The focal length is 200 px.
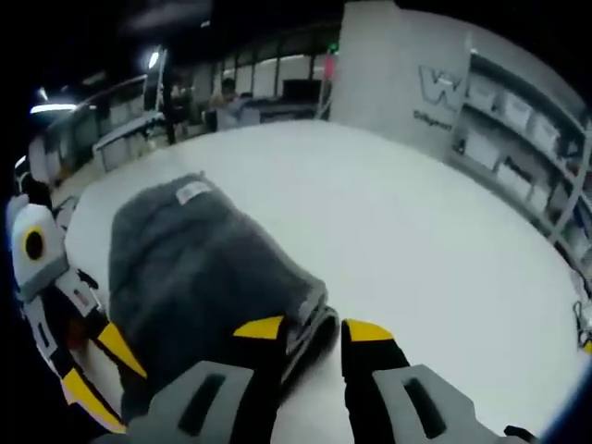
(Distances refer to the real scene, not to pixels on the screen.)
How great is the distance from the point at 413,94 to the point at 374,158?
7.150 ft

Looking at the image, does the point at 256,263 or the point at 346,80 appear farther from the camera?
the point at 346,80

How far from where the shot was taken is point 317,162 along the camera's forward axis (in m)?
0.43

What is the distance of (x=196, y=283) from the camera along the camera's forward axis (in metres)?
0.13

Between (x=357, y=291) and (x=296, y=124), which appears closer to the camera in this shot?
(x=357, y=291)

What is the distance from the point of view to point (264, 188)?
316 mm

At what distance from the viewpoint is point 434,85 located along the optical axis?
1.47m

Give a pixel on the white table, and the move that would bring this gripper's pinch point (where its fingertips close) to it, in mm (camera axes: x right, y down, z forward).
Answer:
[388, 231], offset (101, -54, 132)

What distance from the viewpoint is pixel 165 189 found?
0.24 meters

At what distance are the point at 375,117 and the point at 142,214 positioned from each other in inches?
106.28

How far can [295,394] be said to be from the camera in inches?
4.14

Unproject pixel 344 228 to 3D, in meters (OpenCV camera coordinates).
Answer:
(0.047, -0.003, 0.256)

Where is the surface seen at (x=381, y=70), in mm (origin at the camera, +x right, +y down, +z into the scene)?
(919, -2032, 1741)

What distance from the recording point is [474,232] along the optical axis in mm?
289

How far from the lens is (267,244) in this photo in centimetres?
16.9

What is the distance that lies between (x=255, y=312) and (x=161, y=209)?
199 millimetres

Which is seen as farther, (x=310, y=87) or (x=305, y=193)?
(x=310, y=87)

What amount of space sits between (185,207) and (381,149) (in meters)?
0.64
